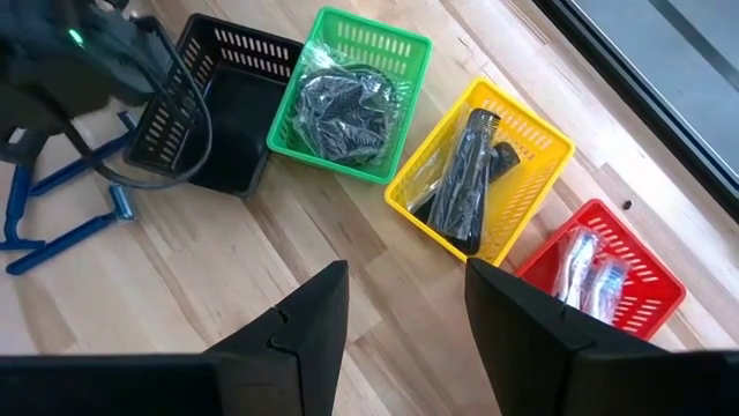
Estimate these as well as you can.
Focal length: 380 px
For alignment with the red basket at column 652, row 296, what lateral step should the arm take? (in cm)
23.9 cm right.
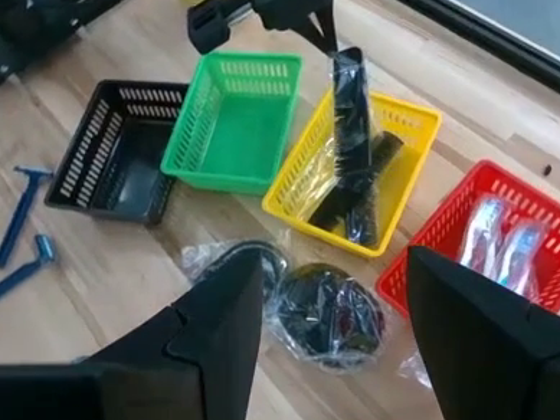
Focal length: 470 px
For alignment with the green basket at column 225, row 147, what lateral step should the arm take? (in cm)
8.9 cm left.
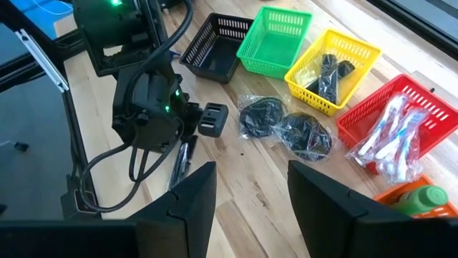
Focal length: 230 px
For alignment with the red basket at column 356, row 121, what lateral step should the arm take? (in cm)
21.1 cm right.
